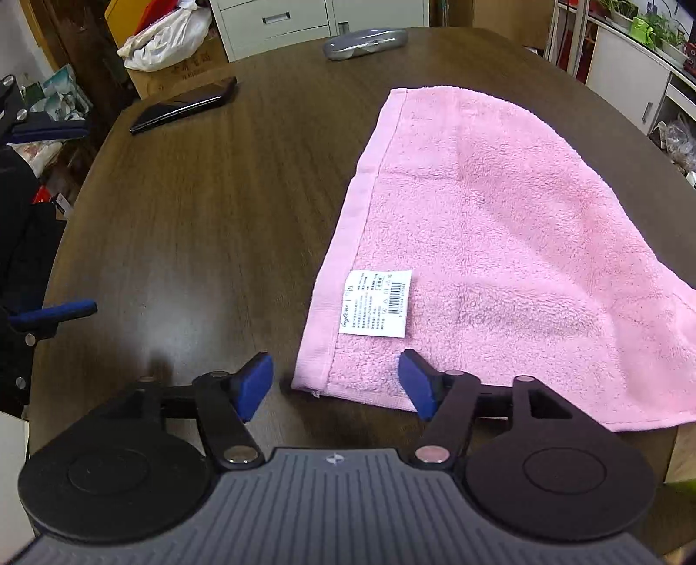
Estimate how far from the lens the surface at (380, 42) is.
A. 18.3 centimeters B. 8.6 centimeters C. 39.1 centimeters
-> C
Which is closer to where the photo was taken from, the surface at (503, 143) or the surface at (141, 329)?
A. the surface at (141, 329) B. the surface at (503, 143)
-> A
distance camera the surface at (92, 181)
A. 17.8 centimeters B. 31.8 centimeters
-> B
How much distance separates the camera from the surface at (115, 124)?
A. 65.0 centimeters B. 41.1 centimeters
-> B
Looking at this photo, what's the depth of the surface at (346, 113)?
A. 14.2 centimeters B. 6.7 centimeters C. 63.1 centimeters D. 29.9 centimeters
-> D
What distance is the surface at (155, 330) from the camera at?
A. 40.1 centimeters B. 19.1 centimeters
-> B
